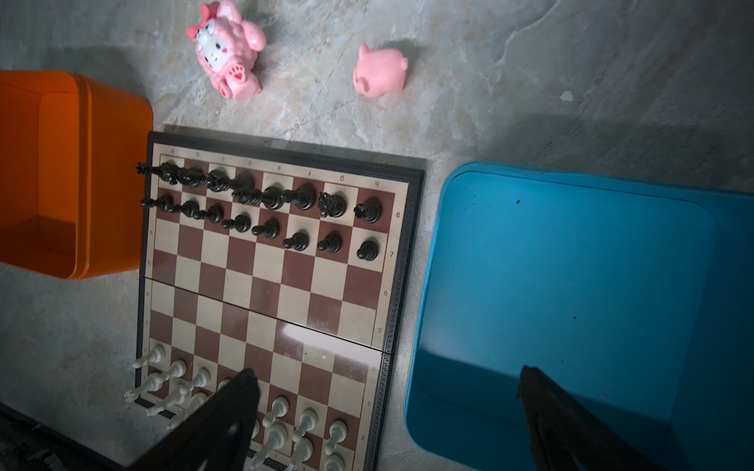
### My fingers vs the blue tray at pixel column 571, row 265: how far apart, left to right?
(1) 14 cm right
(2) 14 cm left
(1) 14 cm right

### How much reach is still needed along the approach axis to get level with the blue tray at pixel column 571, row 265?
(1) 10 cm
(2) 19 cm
(1) 10 cm

